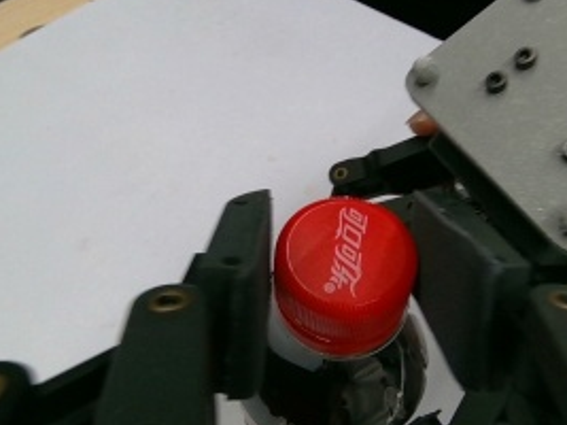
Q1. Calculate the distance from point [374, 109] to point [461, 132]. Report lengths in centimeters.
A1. 33.1 cm.

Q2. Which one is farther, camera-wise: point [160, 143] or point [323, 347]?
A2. Point [160, 143].

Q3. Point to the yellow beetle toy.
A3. No yellow beetle toy in this image.

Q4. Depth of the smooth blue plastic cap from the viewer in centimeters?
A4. Not visible.

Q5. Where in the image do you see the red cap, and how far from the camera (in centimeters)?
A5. [345, 262], 9.1 cm

